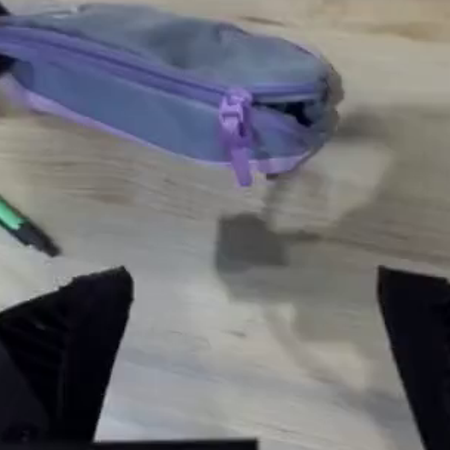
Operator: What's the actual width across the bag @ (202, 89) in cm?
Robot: My estimate is 7.3 centimetres.
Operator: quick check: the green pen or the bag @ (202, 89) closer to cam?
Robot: The bag is closest.
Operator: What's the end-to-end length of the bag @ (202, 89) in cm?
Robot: Somewhere around 19.4 centimetres.
